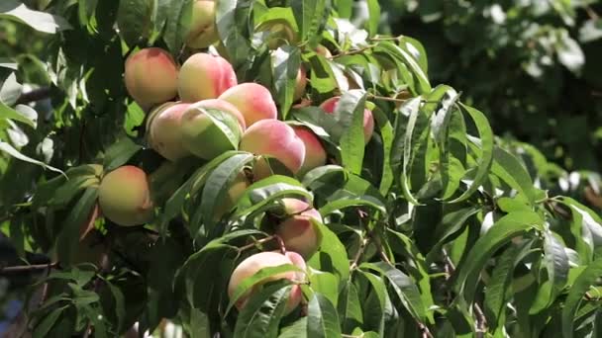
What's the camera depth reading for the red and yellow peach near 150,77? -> About 1.8m.
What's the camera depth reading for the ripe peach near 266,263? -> About 1.6m.
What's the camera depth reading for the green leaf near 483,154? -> About 1.8m.
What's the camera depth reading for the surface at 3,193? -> About 2.0m.
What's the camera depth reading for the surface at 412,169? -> About 1.8m.
